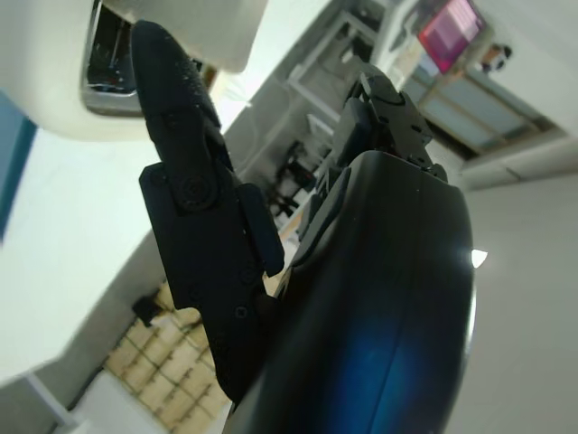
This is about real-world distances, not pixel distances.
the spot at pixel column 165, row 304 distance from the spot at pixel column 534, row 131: 5.25 meters
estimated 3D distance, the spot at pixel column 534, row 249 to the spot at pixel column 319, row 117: 2.91 meters
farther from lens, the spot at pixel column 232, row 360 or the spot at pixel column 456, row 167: The spot at pixel column 456, row 167
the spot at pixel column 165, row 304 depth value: 3.09 meters
